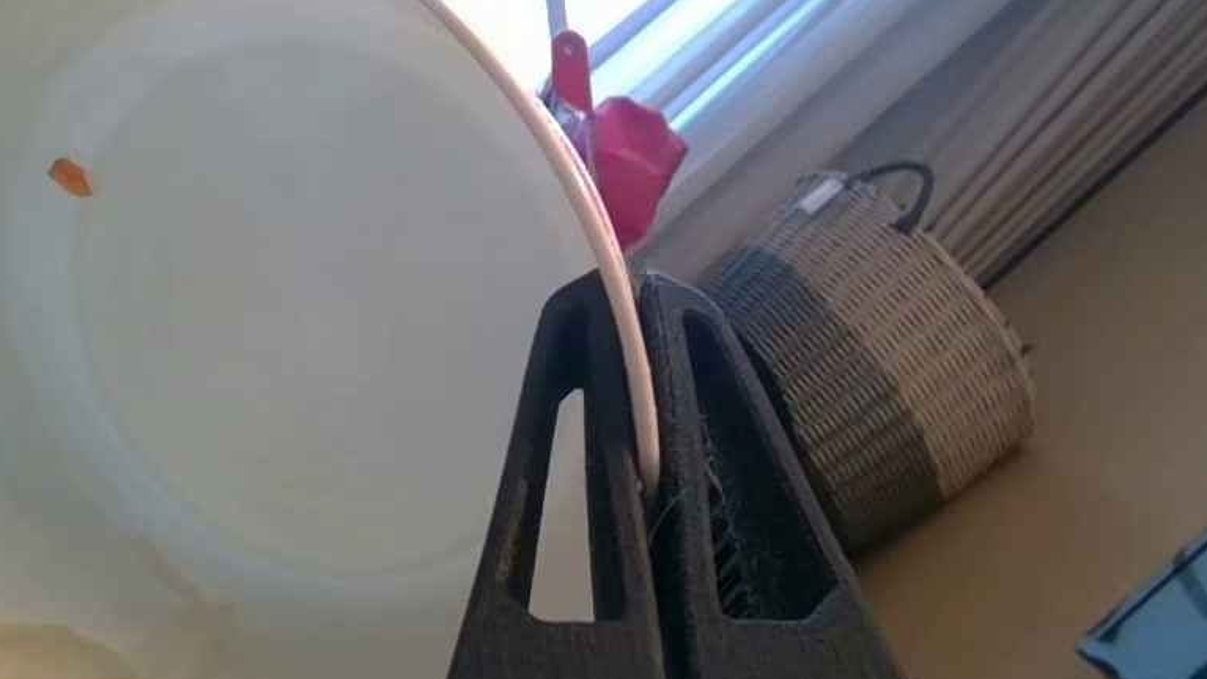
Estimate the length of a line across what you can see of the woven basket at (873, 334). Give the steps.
Real size ~ 43.8 cm
Edge pixels: (797, 190), (956, 490)
Apparent size = sqrt((956 - 797)**2 + (490 - 190)**2) = 340 px
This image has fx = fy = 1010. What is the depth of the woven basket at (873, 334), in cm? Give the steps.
Distance = focal length * real size / apparent size = 1010 * 43.8 / 340 = 130.1 cm
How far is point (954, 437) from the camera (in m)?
1.24
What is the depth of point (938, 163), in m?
1.58
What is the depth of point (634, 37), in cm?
162.4
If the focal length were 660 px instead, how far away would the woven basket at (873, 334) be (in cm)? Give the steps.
Distance = focal length * real size / apparent size = 660 * 43.8 / 340 = 85.0 cm
